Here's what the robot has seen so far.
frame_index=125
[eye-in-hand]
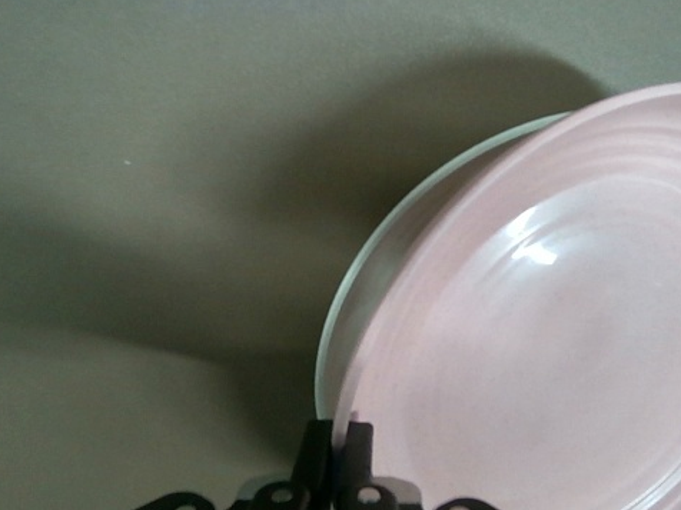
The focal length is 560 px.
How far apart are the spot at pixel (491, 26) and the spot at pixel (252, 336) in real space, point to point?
0.138 m
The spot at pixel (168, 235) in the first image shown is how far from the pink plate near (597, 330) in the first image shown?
0.150 m
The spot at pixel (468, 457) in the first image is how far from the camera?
0.188 m
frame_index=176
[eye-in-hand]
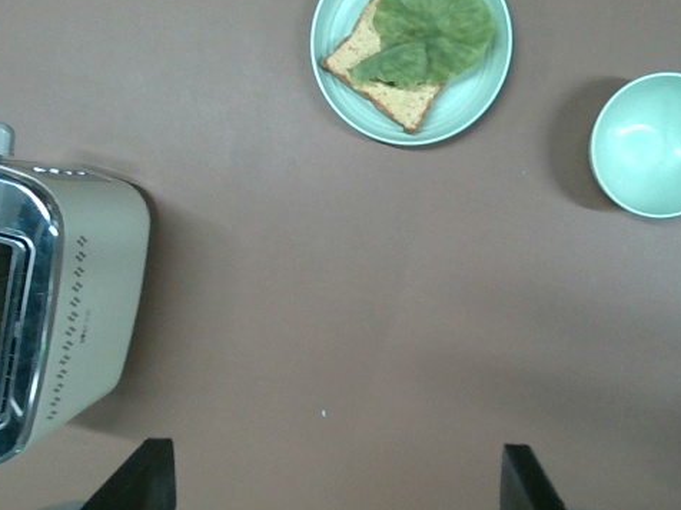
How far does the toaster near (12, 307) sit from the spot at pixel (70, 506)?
0.311 m
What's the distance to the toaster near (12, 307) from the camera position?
0.453 m
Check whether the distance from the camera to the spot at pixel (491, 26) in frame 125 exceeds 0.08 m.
Yes
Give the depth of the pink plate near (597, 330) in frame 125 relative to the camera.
0.185 m
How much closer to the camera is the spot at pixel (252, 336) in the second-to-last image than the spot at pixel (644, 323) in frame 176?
0.359 m
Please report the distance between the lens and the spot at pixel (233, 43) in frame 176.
0.587 m
